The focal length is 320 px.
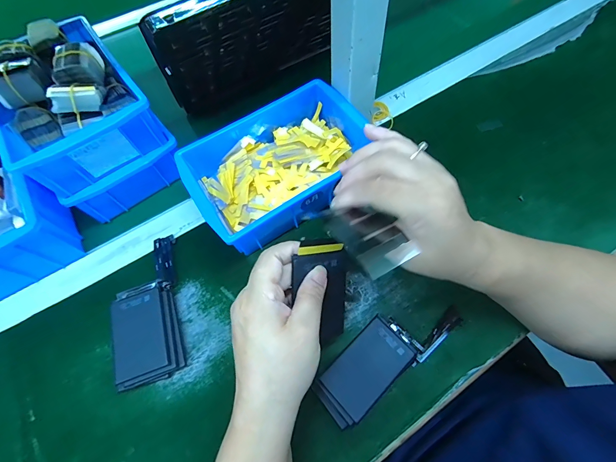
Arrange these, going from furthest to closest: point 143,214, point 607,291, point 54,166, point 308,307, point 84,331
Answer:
point 143,214
point 84,331
point 54,166
point 607,291
point 308,307

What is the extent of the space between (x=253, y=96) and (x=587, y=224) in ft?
1.582

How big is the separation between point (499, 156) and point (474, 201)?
0.085 meters

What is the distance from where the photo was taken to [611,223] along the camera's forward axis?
350mm

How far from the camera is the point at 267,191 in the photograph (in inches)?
14.34

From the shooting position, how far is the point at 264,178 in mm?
369

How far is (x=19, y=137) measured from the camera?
330 mm

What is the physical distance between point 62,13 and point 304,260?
79.3 centimetres

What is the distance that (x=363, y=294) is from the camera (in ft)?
1.100

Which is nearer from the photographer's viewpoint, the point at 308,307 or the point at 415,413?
the point at 308,307

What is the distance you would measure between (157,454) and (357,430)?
17.5cm

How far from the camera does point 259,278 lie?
0.731 ft

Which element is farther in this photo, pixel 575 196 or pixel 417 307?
pixel 575 196

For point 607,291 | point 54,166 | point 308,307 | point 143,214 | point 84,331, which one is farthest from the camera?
point 143,214

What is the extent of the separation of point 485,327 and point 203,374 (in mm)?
279

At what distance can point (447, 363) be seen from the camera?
29.9 cm

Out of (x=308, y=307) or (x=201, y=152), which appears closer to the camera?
(x=308, y=307)

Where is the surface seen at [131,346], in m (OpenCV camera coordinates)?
(-0.164, 0.107, 0.311)

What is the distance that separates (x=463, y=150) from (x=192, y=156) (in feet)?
1.126

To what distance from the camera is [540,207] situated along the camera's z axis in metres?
0.362

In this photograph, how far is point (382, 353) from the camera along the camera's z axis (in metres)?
0.287

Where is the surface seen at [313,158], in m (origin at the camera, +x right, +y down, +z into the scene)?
(0.007, -0.086, 0.375)

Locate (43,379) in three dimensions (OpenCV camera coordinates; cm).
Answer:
(-25.6, 14.4, 33.0)
